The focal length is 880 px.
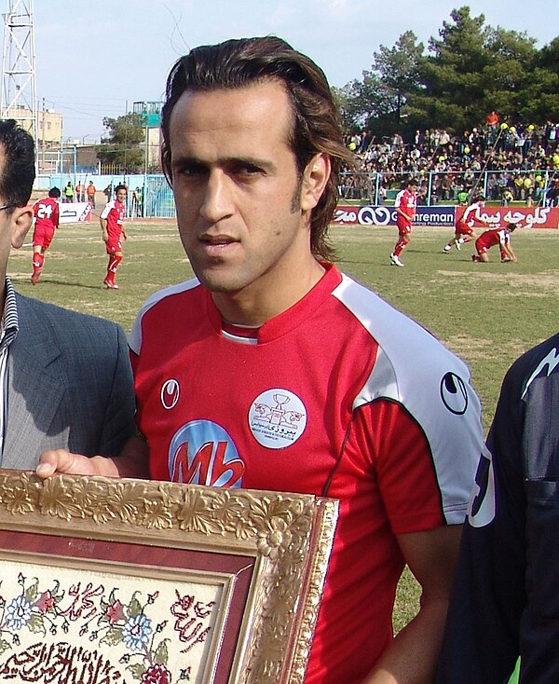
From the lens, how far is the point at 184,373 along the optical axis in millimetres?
2176

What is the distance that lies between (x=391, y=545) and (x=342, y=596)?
0.55 ft

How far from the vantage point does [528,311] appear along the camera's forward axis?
585 inches

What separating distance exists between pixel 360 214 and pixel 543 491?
43074mm

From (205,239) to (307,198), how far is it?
0.29 meters

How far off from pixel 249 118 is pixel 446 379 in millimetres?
716

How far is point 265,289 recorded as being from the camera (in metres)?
2.09

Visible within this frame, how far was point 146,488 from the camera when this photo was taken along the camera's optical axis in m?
1.80

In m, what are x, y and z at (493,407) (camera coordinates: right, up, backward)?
(1.99, -0.61, -8.19)

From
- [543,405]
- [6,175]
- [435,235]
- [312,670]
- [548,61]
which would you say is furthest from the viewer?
[548,61]

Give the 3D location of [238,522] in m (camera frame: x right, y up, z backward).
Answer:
(-0.08, -0.35, -1.72)

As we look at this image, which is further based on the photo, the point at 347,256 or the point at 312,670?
the point at 347,256

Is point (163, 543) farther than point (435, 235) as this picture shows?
No

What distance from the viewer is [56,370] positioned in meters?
2.58

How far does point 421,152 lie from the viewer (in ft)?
206

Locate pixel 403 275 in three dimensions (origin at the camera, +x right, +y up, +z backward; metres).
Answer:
(2.88, 1.54, -20.34)

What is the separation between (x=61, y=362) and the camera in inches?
103

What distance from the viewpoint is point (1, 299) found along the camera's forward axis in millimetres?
2582

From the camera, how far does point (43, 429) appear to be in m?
2.47

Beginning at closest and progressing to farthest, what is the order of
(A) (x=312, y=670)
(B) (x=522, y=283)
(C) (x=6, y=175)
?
(A) (x=312, y=670)
(C) (x=6, y=175)
(B) (x=522, y=283)

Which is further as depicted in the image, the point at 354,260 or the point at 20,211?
the point at 354,260

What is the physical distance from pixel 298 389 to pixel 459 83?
247ft

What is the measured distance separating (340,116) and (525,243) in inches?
1235
